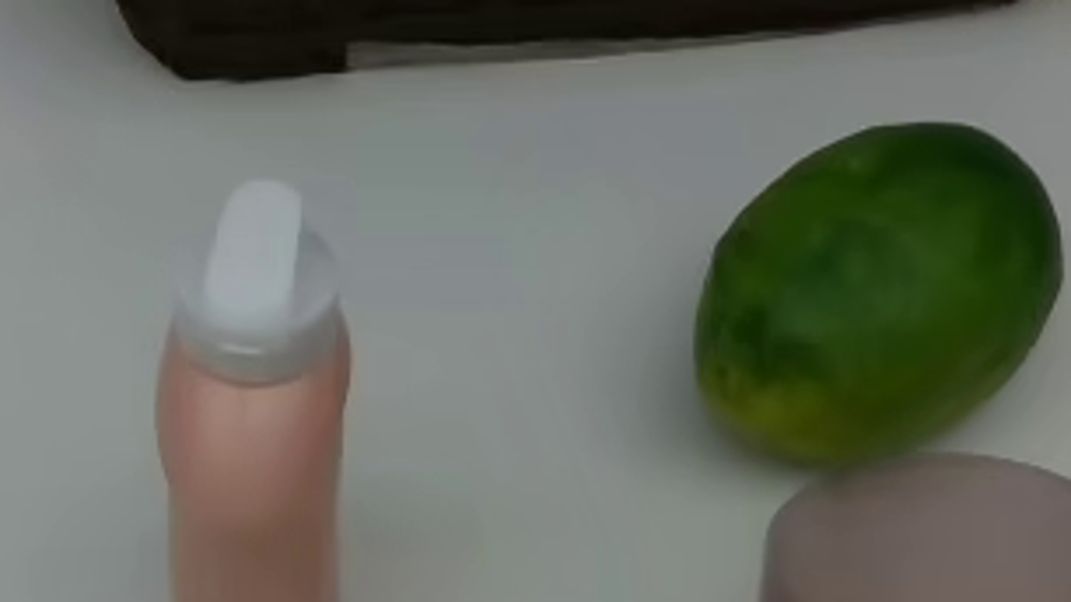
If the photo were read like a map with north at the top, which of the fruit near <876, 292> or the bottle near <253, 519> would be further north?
the fruit
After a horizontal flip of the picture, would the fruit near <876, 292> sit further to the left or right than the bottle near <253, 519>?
left
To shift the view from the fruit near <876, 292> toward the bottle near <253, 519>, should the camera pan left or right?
left
